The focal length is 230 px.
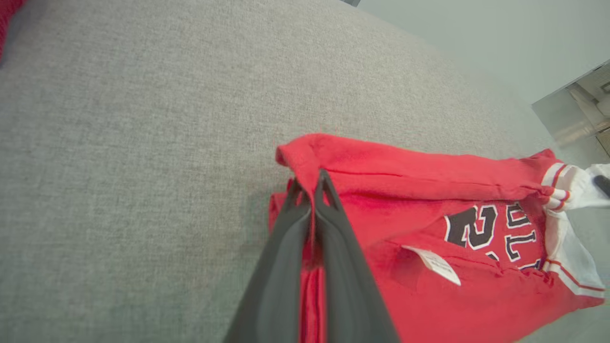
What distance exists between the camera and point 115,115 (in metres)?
0.121

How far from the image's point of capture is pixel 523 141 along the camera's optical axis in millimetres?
349

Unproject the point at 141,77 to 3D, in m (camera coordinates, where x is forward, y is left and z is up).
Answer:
(0.135, 0.096, 0.052)

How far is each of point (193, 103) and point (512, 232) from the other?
12.06 inches

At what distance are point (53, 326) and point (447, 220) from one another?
24.6cm

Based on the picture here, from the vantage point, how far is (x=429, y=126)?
0.241m

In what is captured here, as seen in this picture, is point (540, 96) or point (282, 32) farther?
point (540, 96)

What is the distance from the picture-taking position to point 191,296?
0.108m

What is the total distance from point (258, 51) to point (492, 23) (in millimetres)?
841

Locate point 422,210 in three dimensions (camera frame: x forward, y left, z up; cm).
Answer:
(17.9, -9.3, -3.5)

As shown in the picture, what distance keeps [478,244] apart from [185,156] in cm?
24.4

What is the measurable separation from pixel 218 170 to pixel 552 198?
326 mm

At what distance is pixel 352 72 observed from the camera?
22.4 cm

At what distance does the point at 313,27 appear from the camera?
0.231 metres

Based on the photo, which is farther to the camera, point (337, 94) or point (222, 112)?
point (337, 94)

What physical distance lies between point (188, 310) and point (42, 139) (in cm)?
10.6

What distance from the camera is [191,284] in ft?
0.359

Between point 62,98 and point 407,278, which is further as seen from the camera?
point 407,278

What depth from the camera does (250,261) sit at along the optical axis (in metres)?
0.123

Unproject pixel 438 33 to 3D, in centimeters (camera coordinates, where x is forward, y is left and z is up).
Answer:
(69.6, -41.4, 40.4)

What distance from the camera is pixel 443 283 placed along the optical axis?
16.6cm

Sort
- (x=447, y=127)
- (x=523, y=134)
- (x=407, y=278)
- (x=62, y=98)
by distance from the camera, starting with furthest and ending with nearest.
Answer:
(x=523, y=134) → (x=447, y=127) → (x=407, y=278) → (x=62, y=98)

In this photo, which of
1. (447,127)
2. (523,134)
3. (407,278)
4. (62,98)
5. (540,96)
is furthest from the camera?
(540,96)
